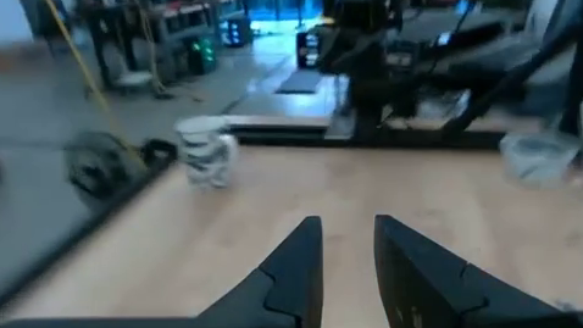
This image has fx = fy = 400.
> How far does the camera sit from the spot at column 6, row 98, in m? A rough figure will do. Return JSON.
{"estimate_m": 4.49}
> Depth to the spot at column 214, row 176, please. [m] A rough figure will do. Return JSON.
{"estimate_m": 0.65}
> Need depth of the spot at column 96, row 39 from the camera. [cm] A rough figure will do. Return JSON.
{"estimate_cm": 391}
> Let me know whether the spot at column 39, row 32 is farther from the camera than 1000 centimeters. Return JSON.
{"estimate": false}
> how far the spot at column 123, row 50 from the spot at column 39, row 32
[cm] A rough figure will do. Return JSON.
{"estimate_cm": 208}
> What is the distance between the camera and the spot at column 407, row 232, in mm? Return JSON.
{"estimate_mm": 93}
